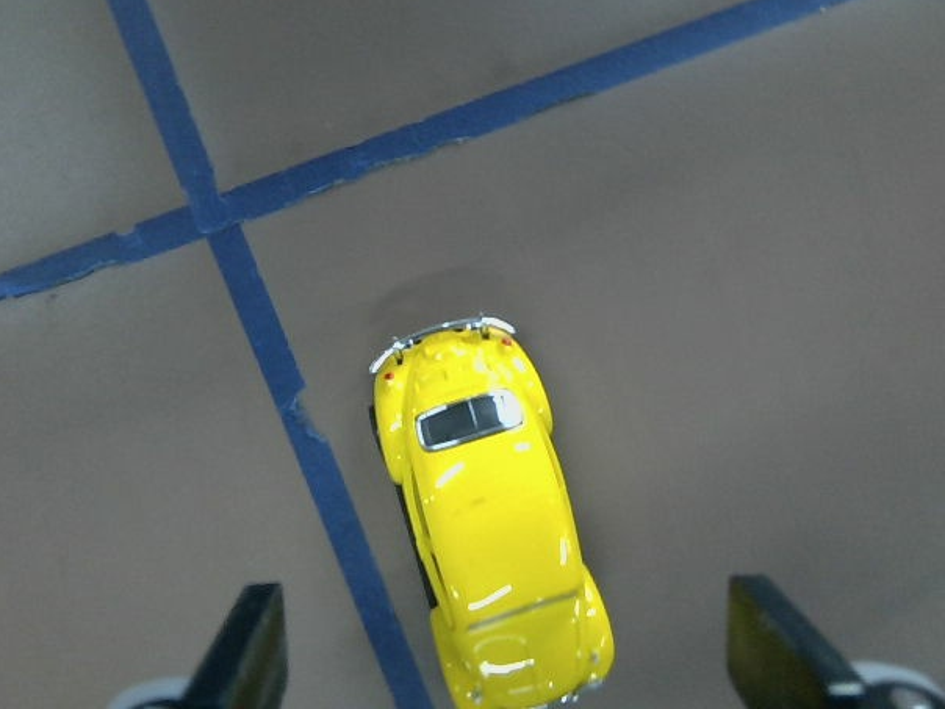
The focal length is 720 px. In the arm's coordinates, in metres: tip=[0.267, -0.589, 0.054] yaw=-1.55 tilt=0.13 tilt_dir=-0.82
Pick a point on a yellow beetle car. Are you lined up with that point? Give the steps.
Yellow beetle car: pixel (460, 410)
Spot straight below the gripper: (487, 565)
Gap right in the image: about -0.006 m
Gap up in the image: about 0.039 m
Image right, in the arm's axes = (cos(yaw), sin(yaw)) = (cos(-1.55), sin(-1.55)) = (0.021, -1.000)
Image up, in the arm's axes = (-sin(yaw), cos(yaw)) = (1.000, 0.021)
Move = gap right * image right + gap up * image up = -0.006 * (0.021, -1.000) + 0.039 * (1.000, 0.021) = (0.039, 0.007) m
New position = tip + move = (0.267, -0.589) + (0.039, 0.007) = (0.306, -0.582) m
Distance to move = sqrt(0.039^2 + 0.007^2) = 0.040 m
Lined up (within 0.02 m)? 0.040 >= 0.02, so no
